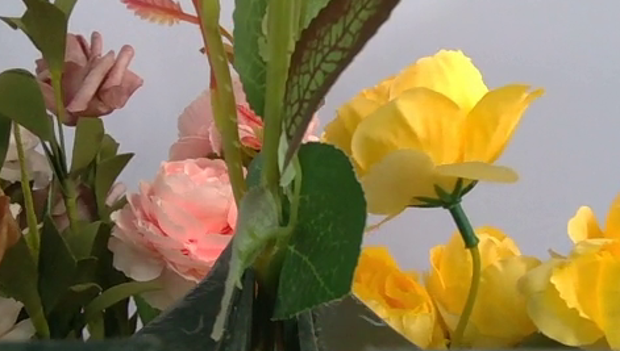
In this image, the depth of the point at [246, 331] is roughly three inches.
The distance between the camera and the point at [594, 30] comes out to twenty-two inches.
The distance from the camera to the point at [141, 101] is seventeen inches.
